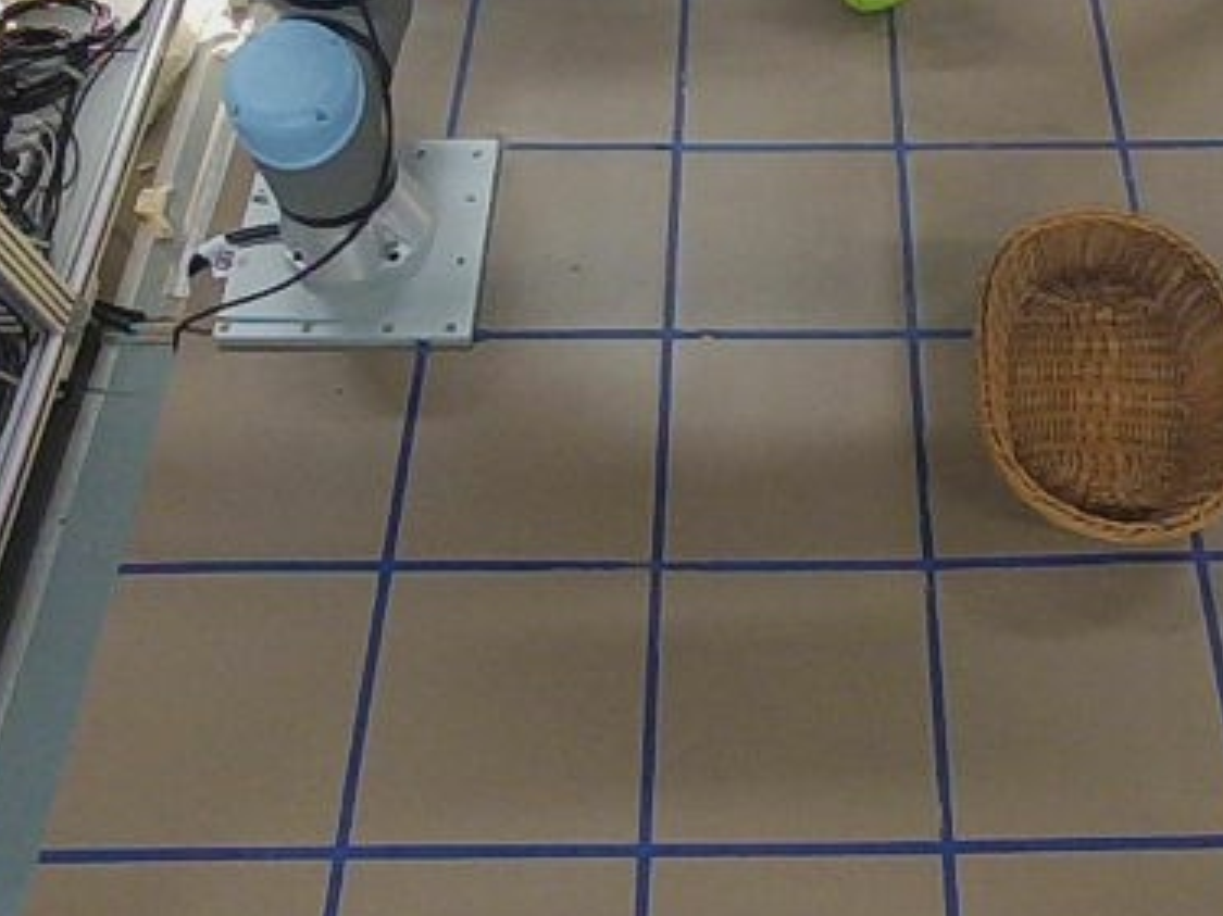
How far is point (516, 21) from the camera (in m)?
1.39
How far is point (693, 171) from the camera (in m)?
1.29
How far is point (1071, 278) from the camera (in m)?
1.19
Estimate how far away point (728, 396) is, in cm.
115.0
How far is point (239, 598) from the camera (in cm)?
105.2
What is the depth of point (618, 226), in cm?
125.0
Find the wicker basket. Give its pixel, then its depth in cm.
(1117, 369), 114.0 cm
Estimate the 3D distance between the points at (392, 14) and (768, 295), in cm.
43.9
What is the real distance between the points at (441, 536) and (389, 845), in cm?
26.4
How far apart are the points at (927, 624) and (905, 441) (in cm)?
17.7
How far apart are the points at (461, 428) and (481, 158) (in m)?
0.32
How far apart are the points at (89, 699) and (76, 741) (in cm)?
3.6
